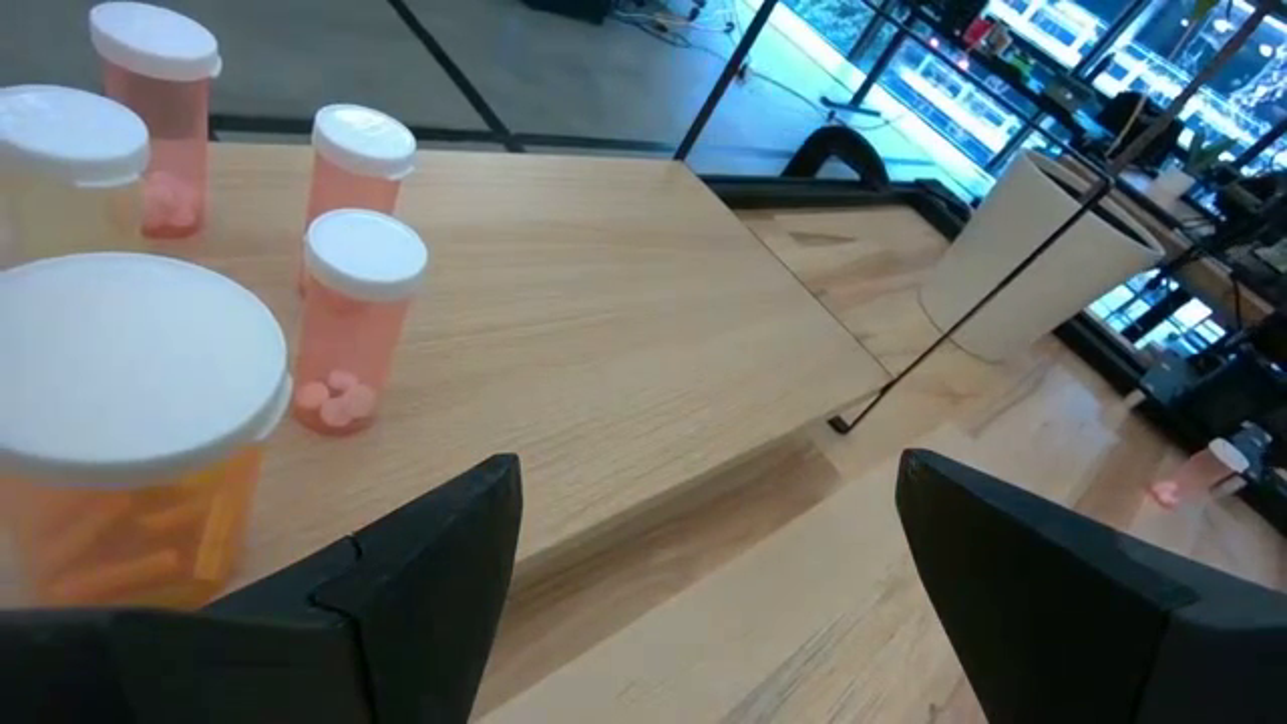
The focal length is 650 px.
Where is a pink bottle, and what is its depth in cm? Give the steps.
Location: (364, 250)
Endpoints: (301, 318), (401, 326)
Size in the image = √((401 − 301)² + (326 − 318)²) = 100 px
Actual size ≈ 2.4 cm
Depth = focal length × actual size / size in the image = 650 × 2.4 / 100 = 15.6 cm
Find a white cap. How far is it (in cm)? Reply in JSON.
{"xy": [145, 381], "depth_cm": 10.0}
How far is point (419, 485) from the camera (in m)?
0.189
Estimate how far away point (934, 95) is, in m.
3.449
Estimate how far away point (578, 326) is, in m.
0.271
